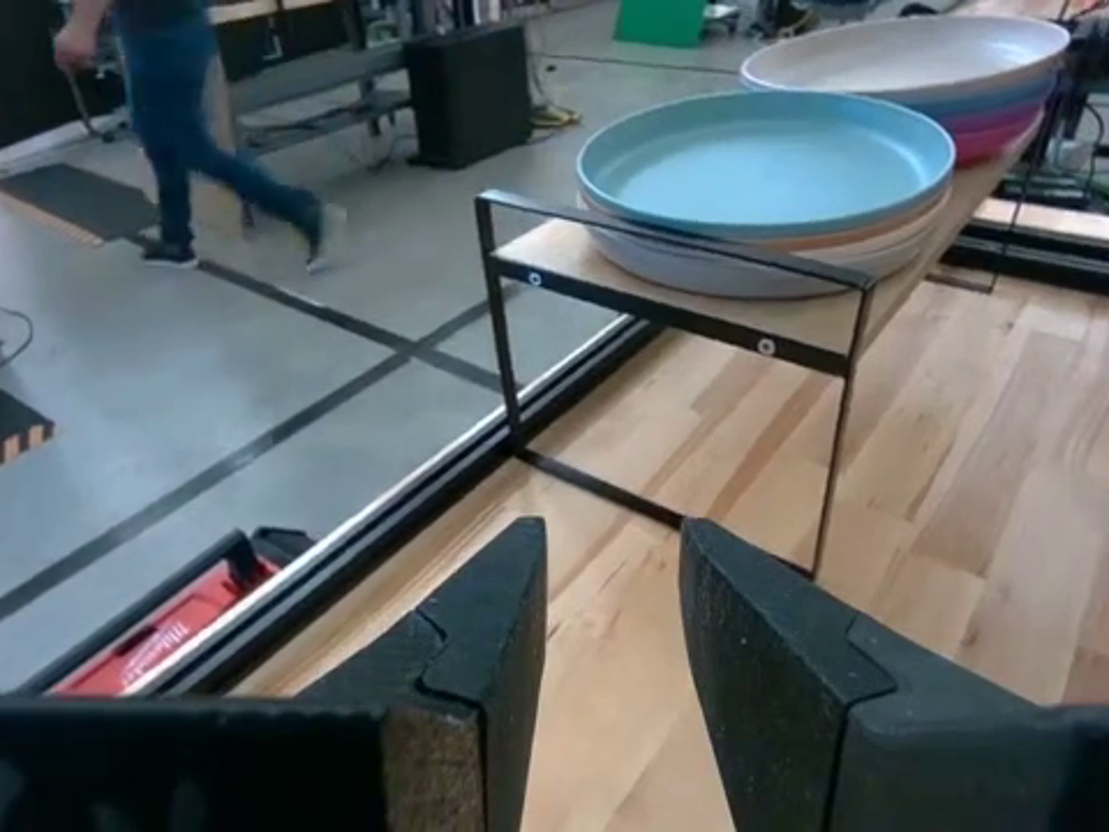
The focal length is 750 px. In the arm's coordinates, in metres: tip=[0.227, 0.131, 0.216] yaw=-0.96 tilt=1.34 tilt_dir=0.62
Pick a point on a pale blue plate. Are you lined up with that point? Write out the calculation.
Pale blue plate: at (763, 158)
Spot straight below the gripper: below the image
Gap right in the image ≈ 0.104 m
Gap up in the image ≈ 0.348 m
Image right, in the arm's axes = (cos(yaw), sin(yaw)) = (cos(-0.96), sin(-0.96)) = (0.574, -0.819)
Image up, in the arm's axes = (-sin(yaw), cos(yaw)) = (0.819, 0.574)
Move = gap right * image right + gap up * image up = 0.104 * (0.574, -0.819) + 0.348 * (0.819, 0.574) = (0.345, 0.115) m
New position = tip + move = (0.227, 0.131) + (0.345, 0.115) = (0.572, 0.246) m
Length of the move = sqrt(0.345^2 + 0.115^2) = 0.364 m
Lined up (within 0.02 m)? 0.364 >= 0.02, so no
